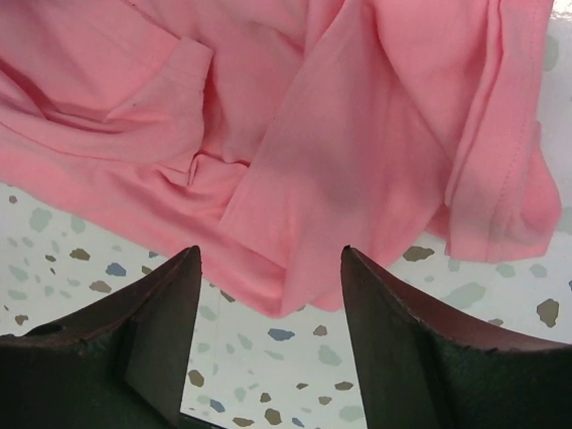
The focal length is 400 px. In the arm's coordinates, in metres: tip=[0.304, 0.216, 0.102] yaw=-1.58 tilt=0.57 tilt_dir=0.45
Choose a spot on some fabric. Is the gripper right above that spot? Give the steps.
Fabric: at (273, 115)
Spot straight below the gripper: (308, 196)
Error right in the picture ≈ -0.021 m
Error up in the picture ≈ 0.041 m
Picture right, in the arm's axes = (cos(yaw), sin(yaw)) = (cos(-1.58), sin(-1.58)) = (-0.009, -1.000)
Picture up, in the arm's axes = (-sin(yaw), cos(yaw)) = (1.000, -0.009)
Move = error right * picture right + error up * picture up = -0.021 * (-0.009, -1.000) + 0.041 * (1.000, -0.009) = (0.041, 0.021) m
Target = tip + move = (0.304, 0.216) + (0.041, 0.021) = (0.345, 0.237) m
Distance to move = sqrt(0.041^2 + 0.021^2) = 0.046 m
Lined up (within 0.02 m)? 0.046 >= 0.02, so no
